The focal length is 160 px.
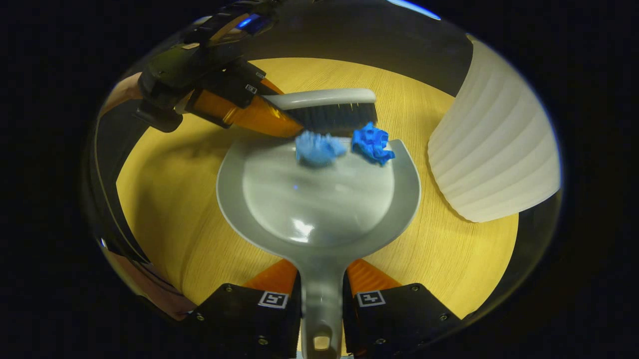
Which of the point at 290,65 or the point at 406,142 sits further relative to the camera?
the point at 290,65

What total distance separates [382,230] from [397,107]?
0.31m

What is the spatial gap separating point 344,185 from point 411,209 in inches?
3.23

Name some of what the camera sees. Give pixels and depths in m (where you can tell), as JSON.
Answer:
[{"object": "dustpan", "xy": [319, 209], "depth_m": 0.172}, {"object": "bin", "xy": [494, 144]}]

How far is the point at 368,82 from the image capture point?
0.34 metres

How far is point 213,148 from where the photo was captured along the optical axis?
25.1 centimetres

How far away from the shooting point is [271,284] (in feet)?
0.27

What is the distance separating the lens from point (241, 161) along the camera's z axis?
0.581ft

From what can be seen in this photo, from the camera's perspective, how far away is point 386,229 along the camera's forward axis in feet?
0.47

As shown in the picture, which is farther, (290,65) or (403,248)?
(290,65)

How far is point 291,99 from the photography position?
158 mm

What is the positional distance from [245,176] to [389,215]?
6.87 inches

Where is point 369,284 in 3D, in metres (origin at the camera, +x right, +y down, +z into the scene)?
(0.032, 0.076, 0.082)

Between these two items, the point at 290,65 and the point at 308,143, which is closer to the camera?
the point at 308,143

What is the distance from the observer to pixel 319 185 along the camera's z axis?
184mm

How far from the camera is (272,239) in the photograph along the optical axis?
144 millimetres

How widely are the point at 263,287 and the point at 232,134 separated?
0.956 feet

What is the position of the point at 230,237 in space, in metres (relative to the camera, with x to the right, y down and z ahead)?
(-0.130, 0.089, 0.191)
